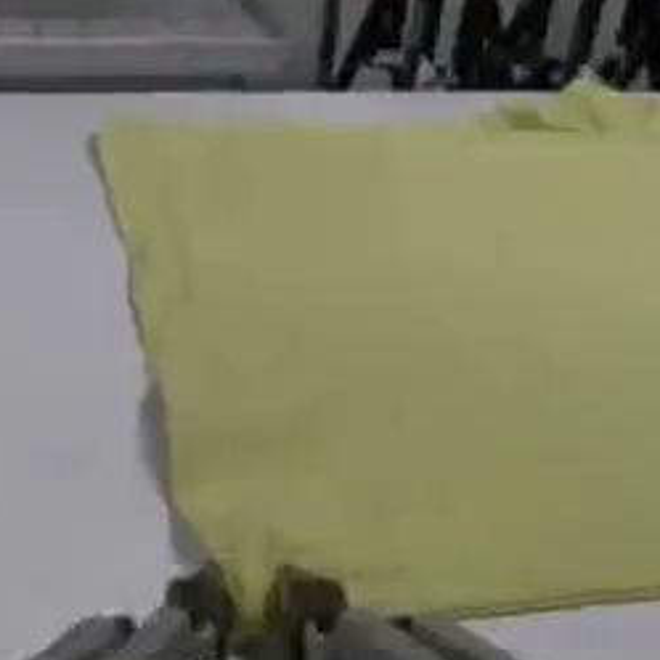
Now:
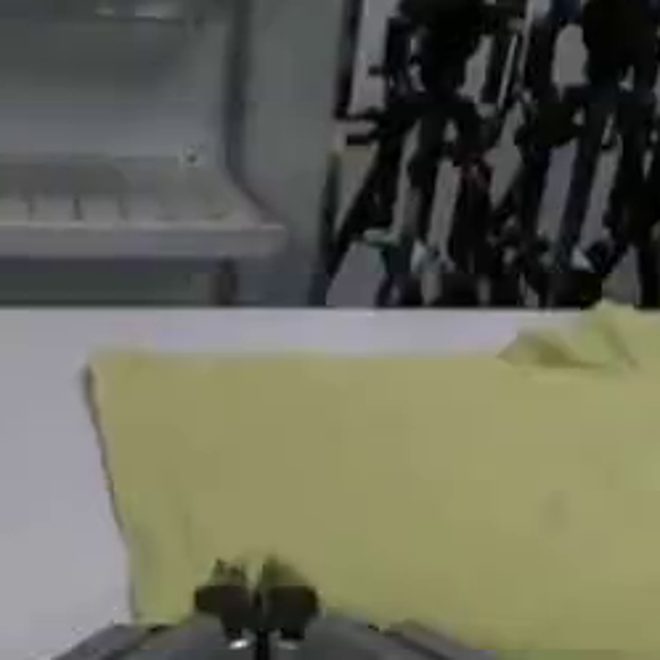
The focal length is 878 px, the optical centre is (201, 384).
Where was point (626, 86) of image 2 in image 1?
out of view
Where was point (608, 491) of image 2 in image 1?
[559, 219]
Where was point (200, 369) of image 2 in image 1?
[198, 135]
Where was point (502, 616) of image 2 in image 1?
[447, 295]
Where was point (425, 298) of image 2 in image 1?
hidden
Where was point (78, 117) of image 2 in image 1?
out of view
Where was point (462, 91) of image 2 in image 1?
out of view
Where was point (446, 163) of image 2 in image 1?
out of view
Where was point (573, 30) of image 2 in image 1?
out of view
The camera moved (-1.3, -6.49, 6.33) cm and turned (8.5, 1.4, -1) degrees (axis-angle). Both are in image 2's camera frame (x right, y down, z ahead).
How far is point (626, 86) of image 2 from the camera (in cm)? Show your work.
Match in image 1: out of view, so can't triangulate
Depth by eye ≈ 125.6 cm
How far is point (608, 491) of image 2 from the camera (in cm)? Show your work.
Match in image 1: (559, 219)
Lens distortion: small
Corrected for the turn = (559, 219) rotated by (-8.5, -1.4, 1) degrees = (530, 358)
Parallax in y = 358 - 491 = -133 px
Pixels from centre = 358 - 384 = -26 px
Depth = (focal length · move down - pixels from centre · move ahead) / parallax = (878 · (-6.49) - (-26) · 6.33) / (-133) = (-5698.22 - (-164.58)) / (-133) = -5533.64 / (-133) = 41.6 cm
